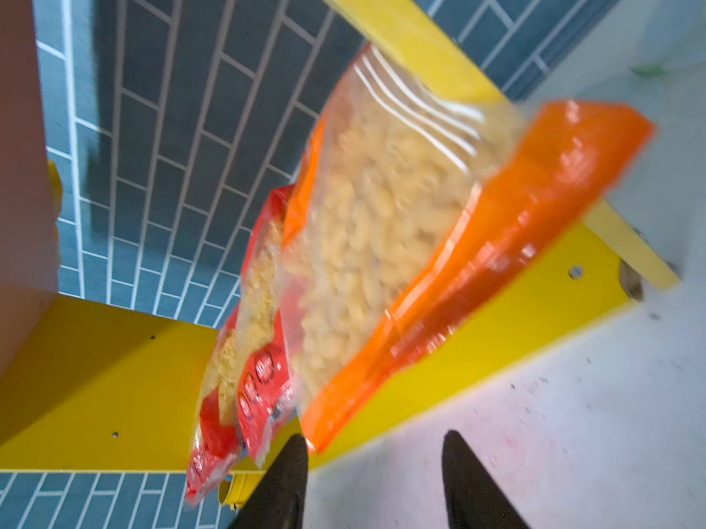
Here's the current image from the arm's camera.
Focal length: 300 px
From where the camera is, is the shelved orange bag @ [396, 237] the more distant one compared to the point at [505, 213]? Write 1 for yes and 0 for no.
1
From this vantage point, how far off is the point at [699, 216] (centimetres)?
About 17.6 centimetres.
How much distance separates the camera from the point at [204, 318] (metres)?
0.702 metres or so.
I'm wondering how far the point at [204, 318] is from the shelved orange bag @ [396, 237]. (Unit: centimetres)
Straight line: 69.1 centimetres.
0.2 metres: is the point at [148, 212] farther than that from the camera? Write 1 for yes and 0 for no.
1
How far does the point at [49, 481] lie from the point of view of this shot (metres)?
The depth is 0.585 metres.
